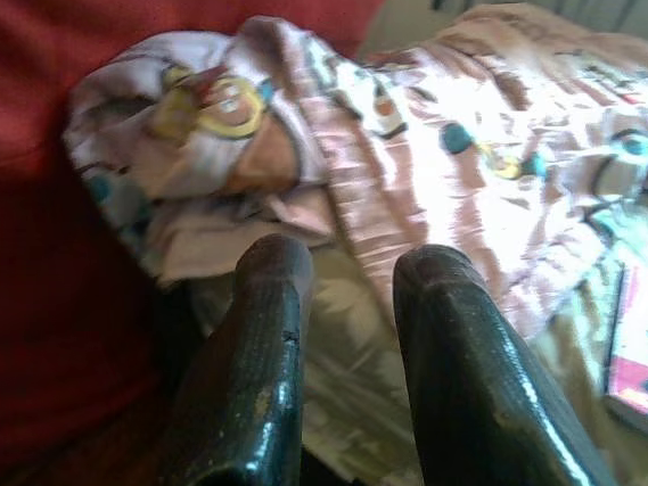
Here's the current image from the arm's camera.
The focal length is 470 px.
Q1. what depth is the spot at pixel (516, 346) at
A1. About 0.063 metres from the camera.

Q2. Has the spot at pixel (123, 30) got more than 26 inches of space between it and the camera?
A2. no

